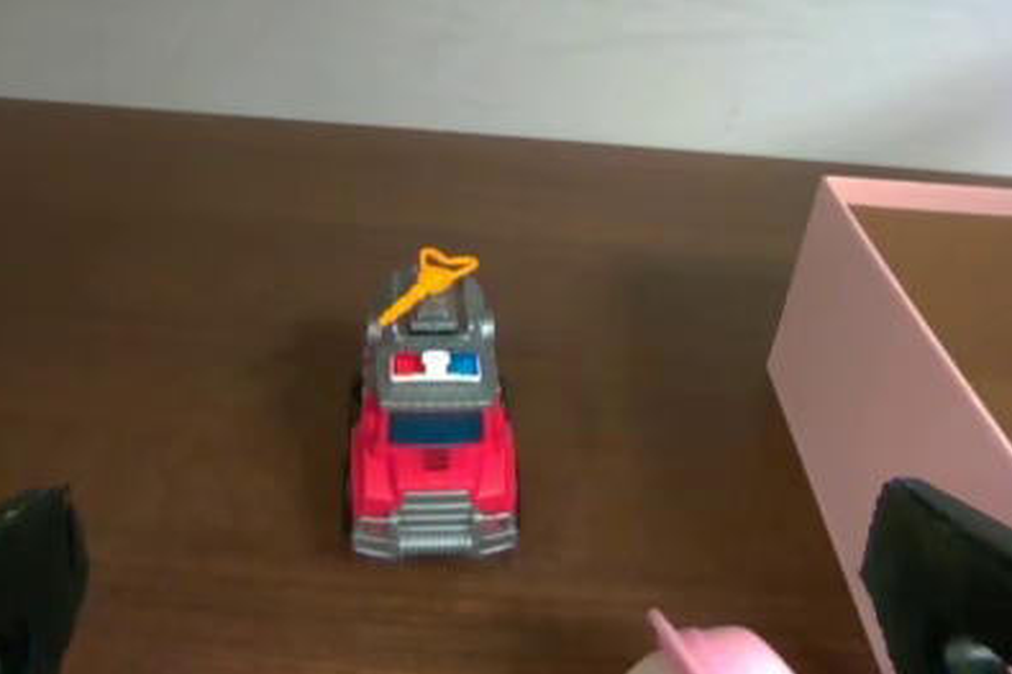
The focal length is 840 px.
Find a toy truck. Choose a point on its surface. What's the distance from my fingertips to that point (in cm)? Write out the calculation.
Where the fingertips would meet: pixel (474, 530), depth: about 9.5 cm
Toy truck: pixel (431, 436), depth: about 28.0 cm
Ahead = object depth - fingertip depth = 28.0 - 9.5 = 18.5 cm
Right of the fingertips: about -1.6 cm
Down from the fingertips: about 3.4 cm
Straight-line distance = sqrt(ahead^2 + right^2 + down^2) = sqrt(18.5^2 + (-1.6)^2 + 3.4^2) = 18.9 cm
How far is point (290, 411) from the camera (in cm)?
35.8
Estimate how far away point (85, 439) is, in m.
0.336
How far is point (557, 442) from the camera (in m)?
0.351
